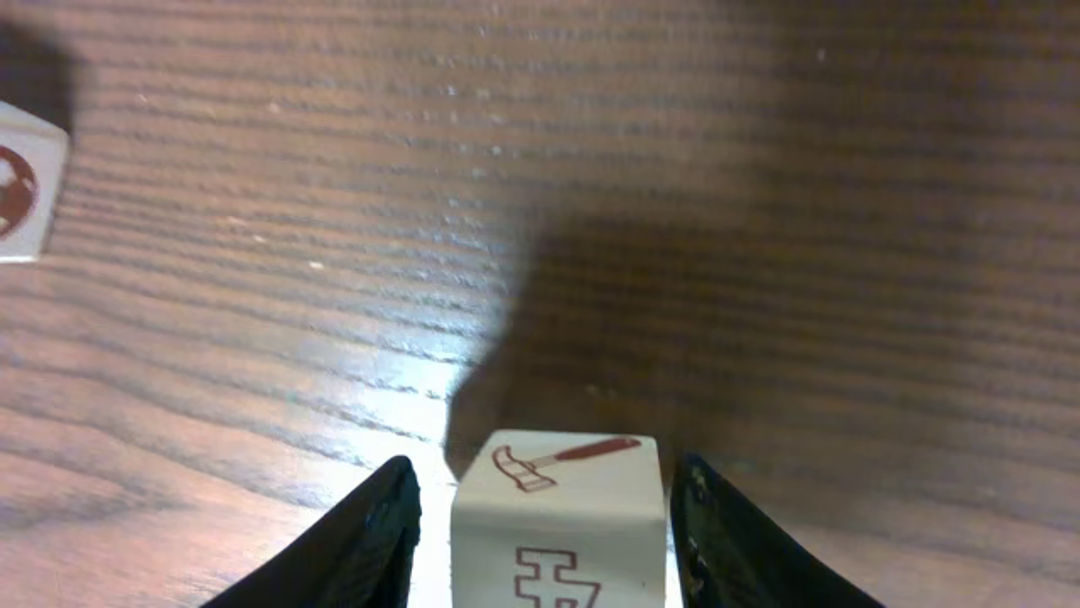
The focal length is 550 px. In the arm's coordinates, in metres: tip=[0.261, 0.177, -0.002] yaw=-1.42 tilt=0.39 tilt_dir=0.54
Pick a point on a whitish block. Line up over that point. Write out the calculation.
Whitish block: pixel (557, 524)
Where the gripper would land: (533, 502)
Error right in the picture ≈ 0.007 m
Error up in the picture ≈ 0.005 m (measured in the arm's xy plane; from this camera angle, the point appears below the landing spot)
Picture right, in the arm's axes = (cos(yaw), sin(yaw)) = (cos(-1.42), sin(-1.42)) = (0.150, -0.989)
Picture up, in the arm's axes = (-sin(yaw), cos(yaw)) = (0.989, 0.150)
Move = error right · picture right + error up · picture up = 0.007 · (0.150, -0.989) + 0.005 · (0.989, 0.150) = (0.006, -0.006) m
Target = tip + move = (0.261, 0.177) + (0.006, -0.006) = (0.267, 0.171) m
Distance to move = √(0.006² + (-0.006)²) = 0.008 m
Lined up to begin with (within 0.02 m)? 0.008 < 0.02, so yes
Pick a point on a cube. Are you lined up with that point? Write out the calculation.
Cube: pixel (26, 193)
Where the gripper would land: (533, 502)
Error right in the picture ≈ -0.106 m
Error up in the picture ≈ 0.056 m
Picture right, in the arm's axes = (cos(yaw), sin(yaw)) = (cos(-1.42), sin(-1.42)) = (0.150, -0.989)
Picture up, in the arm's axes = (-sin(yaw), cos(yaw)) = (0.989, 0.150)
Move = error right · picture right + error up · picture up = -0.106 · (0.150, -0.989) + 0.056 · (0.989, 0.150) = (0.039, 0.113) m
Target = tip + move = (0.261, 0.177) + (0.039, 0.113) = (0.300, 0.290) m
Distance to move = √(0.039² + 0.113²) = 0.120 m
Lined up (within 0.02 m)? 0.120 ≥ 0.02, so no
